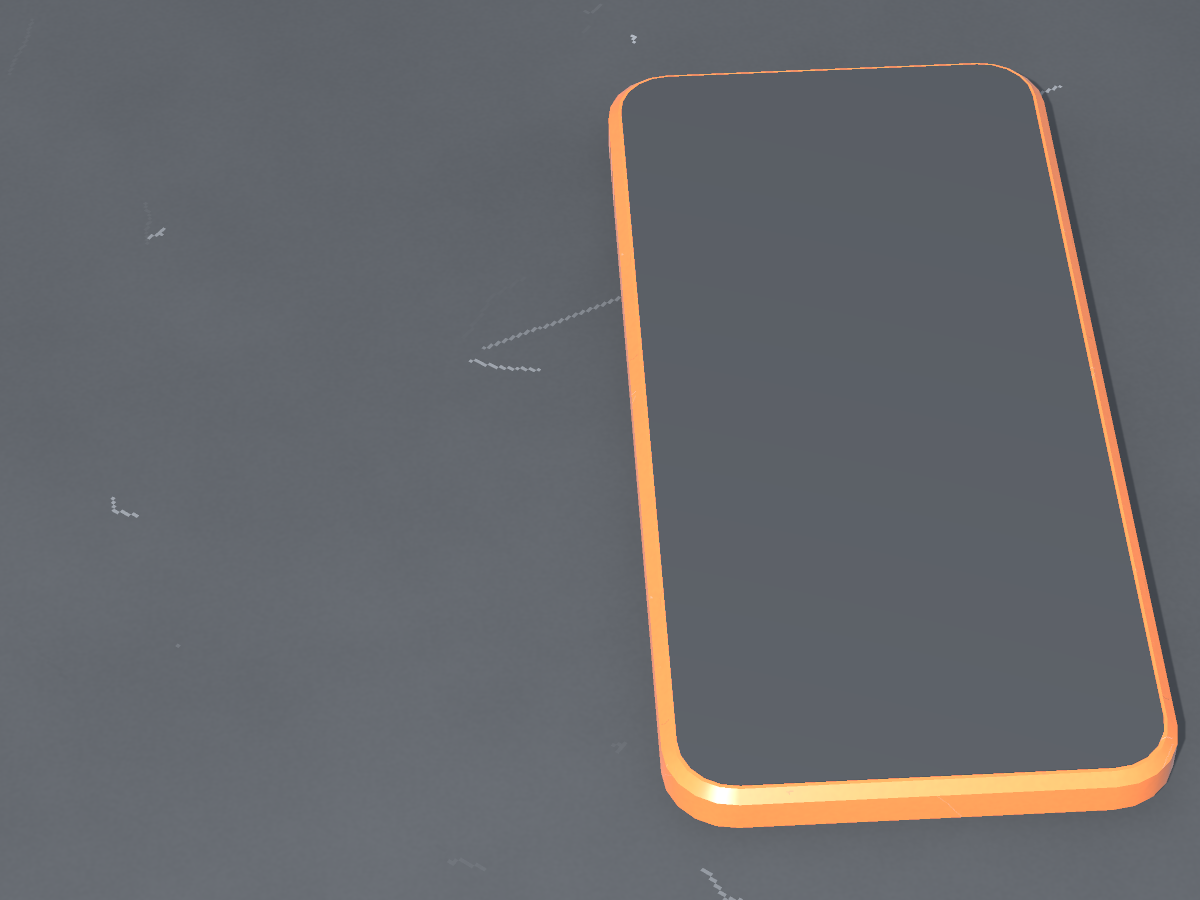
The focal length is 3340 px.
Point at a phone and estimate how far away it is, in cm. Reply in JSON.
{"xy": [875, 455], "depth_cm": 47.0}
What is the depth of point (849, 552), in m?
0.458
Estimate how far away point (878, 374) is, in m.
0.480
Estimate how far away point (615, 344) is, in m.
0.496
